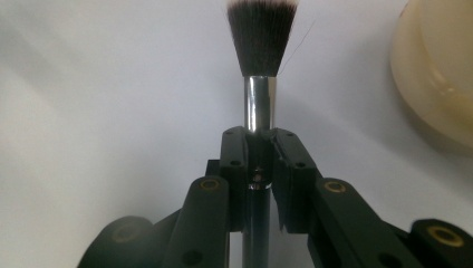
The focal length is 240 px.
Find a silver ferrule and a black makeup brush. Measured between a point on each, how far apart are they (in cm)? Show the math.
Silver ferrule: at (260, 85), depth ≈ 7.9 cm
Black makeup brush: at (260, 18), depth ≈ 7.2 cm
Difference across the image ≈ 1.9 cm
Depth difference = 7.9 − 7.2 = 0.7 cm
Straight-line distance = √(difference across the image² + depth difference²) = √(1.9² + 0.7²) = 2.0 cm
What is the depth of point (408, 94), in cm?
12.7
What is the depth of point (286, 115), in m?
0.150
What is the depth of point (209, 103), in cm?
16.3
